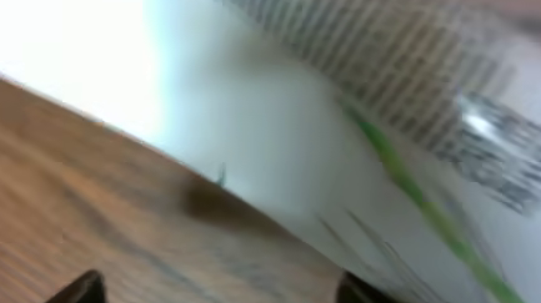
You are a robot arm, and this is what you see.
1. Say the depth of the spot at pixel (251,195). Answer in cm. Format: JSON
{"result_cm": 11.3}
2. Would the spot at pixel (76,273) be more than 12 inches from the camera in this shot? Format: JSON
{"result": false}
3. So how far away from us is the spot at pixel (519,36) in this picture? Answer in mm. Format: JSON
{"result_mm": 97}
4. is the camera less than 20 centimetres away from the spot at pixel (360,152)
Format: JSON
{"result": true}
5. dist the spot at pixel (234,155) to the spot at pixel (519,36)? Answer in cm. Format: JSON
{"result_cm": 7.2}
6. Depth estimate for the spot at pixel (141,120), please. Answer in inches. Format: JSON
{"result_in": 4.5}
